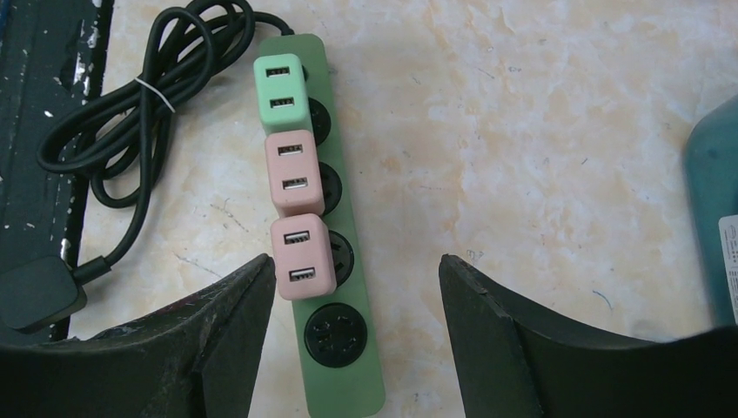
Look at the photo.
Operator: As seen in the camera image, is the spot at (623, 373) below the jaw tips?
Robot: Yes.
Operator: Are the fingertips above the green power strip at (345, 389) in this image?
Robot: Yes.
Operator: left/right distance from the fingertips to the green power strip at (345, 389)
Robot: Left: 1.0 cm.
